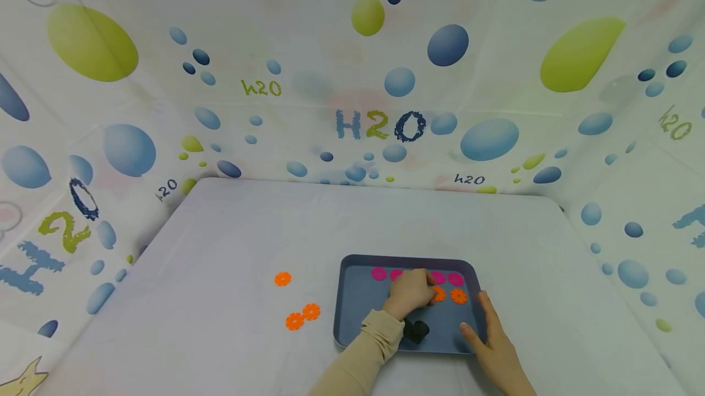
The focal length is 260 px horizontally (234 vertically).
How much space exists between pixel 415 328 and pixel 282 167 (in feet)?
1.721

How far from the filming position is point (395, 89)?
0.521m

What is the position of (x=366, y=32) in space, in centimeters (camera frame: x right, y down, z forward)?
(1.0, -30.4, 43.8)

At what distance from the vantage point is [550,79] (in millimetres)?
484

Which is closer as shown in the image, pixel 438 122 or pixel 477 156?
pixel 438 122

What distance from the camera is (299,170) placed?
717 mm

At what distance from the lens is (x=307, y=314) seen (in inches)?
19.15

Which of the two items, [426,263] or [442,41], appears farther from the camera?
[426,263]

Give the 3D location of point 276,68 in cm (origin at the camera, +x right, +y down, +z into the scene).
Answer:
(-15.9, -27.1, 50.0)

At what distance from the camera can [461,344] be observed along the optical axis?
1.511 feet

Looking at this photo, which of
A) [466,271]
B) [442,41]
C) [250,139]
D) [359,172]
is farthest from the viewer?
[359,172]

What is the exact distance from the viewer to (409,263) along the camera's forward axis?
575 mm

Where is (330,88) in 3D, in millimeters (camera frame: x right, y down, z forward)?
(-60, -240, 527)

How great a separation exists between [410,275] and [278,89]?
48.1 cm

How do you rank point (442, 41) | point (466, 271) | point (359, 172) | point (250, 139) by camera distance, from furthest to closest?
point (359, 172) > point (250, 139) > point (466, 271) > point (442, 41)

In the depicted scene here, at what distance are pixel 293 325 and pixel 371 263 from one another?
0.194 meters

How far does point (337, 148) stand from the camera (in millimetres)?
654

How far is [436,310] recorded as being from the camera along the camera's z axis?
1.638 feet

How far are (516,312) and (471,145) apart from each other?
45.0cm

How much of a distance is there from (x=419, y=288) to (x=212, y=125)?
587 mm

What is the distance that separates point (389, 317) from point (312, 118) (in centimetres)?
46.3

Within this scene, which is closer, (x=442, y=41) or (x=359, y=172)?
(x=442, y=41)

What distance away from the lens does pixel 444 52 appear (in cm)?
45.8
